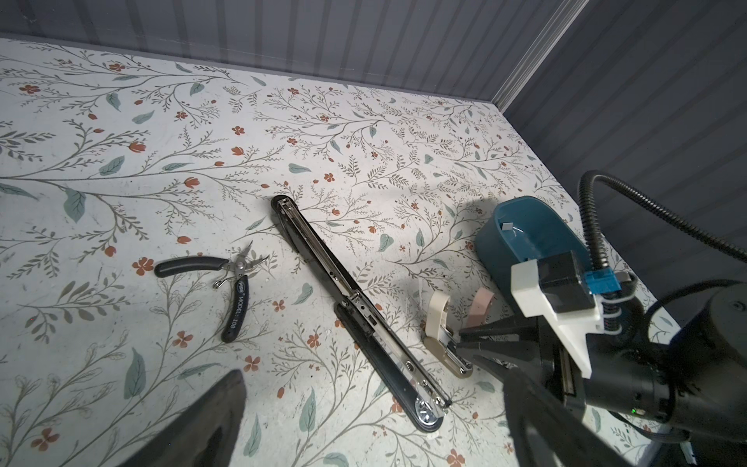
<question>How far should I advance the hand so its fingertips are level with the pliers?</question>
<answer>0.157 m</answer>
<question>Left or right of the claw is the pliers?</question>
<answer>left</answer>
